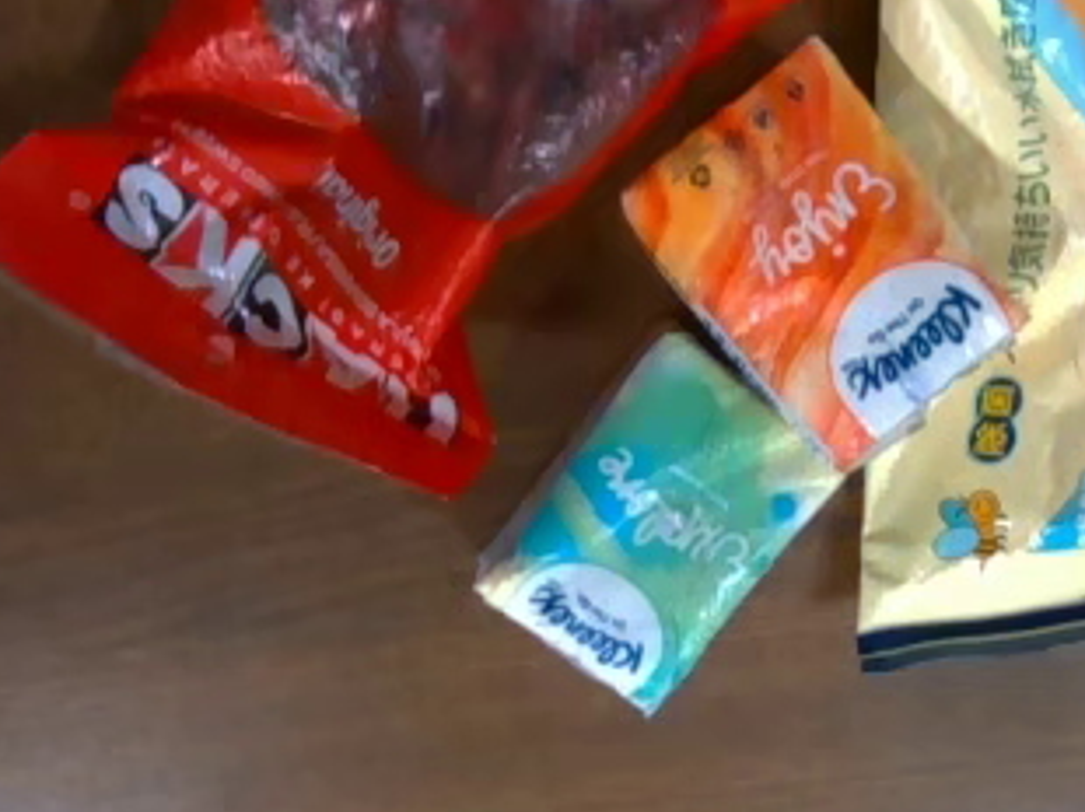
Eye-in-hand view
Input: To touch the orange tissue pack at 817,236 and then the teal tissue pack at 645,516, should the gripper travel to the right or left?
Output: left
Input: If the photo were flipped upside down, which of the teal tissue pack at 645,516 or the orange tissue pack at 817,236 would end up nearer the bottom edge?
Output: the orange tissue pack
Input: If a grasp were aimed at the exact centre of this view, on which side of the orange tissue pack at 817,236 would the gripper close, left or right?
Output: left
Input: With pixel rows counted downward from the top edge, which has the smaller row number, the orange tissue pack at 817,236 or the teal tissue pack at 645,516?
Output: the orange tissue pack
